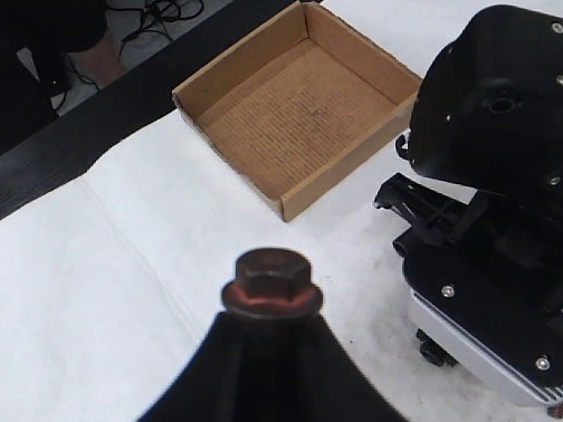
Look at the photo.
Question: Is the cardboard box seen at x=296, y=109 small enough across to fit a 0.3 m opening?
Answer: yes

Question: Say which is more distant from the camera: the cardboard box seen at x=296, y=109 or the bolt seen at x=269, y=284.
Answer: cardboard box

